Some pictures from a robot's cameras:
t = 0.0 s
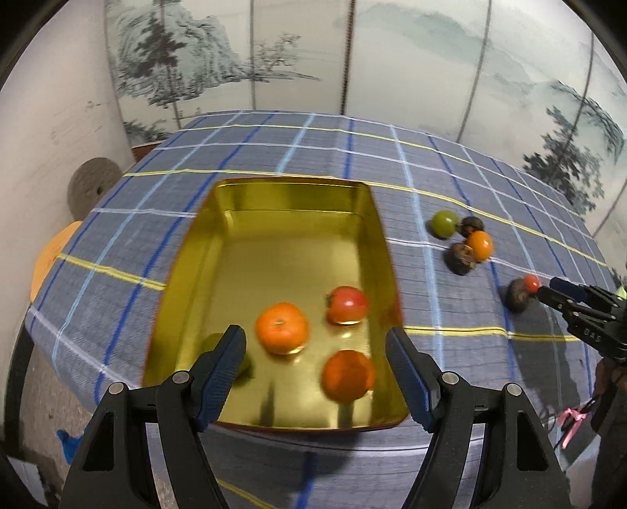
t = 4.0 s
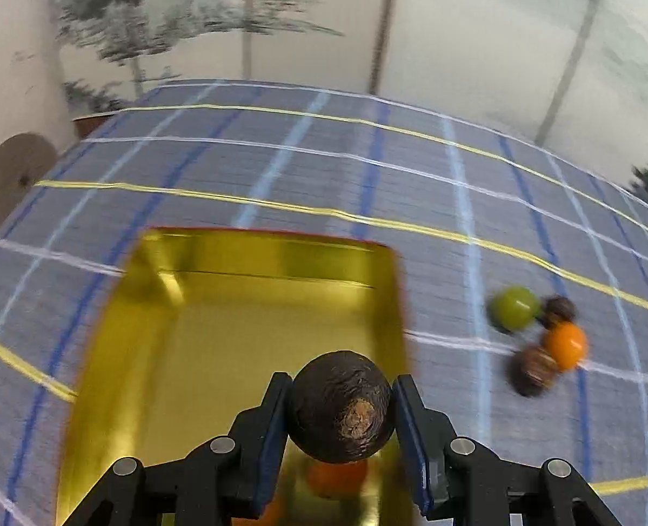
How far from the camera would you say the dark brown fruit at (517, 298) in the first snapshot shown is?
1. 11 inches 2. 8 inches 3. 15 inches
2
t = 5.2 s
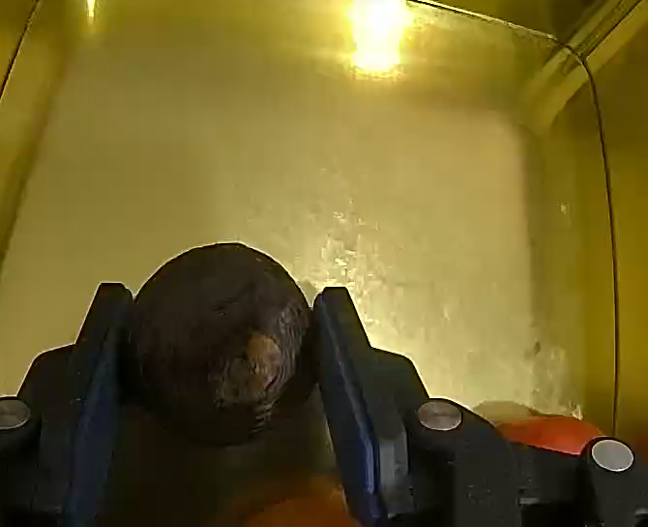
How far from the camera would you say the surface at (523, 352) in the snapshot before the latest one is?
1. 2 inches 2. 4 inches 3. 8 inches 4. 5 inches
3
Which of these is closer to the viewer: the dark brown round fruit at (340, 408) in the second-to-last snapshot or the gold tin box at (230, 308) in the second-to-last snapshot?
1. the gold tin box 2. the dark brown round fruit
2
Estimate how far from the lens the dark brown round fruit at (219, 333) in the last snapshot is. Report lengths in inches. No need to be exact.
4 inches
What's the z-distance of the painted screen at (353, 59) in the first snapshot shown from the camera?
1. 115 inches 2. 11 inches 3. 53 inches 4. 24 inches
4
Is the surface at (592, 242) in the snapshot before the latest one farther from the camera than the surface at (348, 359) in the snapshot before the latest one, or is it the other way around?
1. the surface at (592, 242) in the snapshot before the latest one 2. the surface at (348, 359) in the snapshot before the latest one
1
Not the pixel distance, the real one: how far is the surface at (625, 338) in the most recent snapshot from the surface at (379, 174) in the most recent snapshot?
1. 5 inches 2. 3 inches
2
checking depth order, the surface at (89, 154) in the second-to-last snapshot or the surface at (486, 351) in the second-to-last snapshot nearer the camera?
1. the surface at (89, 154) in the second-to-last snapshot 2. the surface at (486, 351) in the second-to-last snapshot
2
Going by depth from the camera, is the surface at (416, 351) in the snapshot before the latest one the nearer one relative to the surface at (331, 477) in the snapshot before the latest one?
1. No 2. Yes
1
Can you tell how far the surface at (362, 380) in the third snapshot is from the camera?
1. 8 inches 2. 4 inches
2
